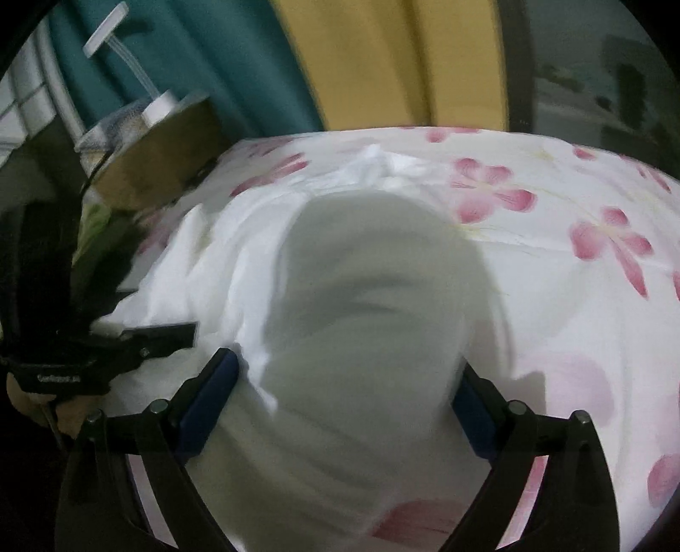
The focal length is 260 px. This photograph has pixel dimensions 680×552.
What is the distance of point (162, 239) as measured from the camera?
0.931 feet

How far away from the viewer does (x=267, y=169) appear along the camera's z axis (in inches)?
12.46

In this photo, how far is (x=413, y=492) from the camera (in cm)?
7.6

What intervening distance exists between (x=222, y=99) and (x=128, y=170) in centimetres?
20.5

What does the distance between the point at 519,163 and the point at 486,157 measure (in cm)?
3.6

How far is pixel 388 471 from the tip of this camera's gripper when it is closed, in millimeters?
63

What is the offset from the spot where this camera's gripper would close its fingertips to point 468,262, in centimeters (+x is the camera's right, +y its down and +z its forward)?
(7.5, -4.8, 1.1)

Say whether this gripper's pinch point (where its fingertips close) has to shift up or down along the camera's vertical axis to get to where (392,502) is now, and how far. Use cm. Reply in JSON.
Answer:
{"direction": "down", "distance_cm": 5.2}

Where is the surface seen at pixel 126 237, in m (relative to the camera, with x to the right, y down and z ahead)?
(-0.307, -0.065, 0.281)

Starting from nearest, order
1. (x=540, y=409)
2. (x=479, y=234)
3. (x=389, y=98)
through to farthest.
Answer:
(x=540, y=409)
(x=479, y=234)
(x=389, y=98)

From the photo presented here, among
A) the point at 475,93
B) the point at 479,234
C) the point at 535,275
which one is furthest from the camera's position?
the point at 475,93

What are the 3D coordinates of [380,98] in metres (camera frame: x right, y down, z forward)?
(0.054, -0.235, 0.270)

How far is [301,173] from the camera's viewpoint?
278mm

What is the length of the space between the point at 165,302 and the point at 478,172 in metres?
0.27

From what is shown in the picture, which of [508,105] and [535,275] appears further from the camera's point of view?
[508,105]

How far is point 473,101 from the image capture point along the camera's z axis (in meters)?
0.23

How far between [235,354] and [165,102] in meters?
0.56

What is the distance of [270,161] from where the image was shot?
33.3cm

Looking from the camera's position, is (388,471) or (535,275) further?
(535,275)

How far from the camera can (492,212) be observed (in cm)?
16.0

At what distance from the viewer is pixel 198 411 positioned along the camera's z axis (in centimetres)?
6.9

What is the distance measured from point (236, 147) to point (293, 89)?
17.4 cm

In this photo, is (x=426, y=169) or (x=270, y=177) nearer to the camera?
(x=426, y=169)

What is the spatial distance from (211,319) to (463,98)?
340mm

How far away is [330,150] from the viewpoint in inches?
11.95

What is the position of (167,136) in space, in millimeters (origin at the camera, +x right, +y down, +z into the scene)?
(-275, -234, 304)

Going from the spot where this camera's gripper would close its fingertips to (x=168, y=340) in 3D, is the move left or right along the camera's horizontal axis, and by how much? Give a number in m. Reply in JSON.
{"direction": "left", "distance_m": 0.093}
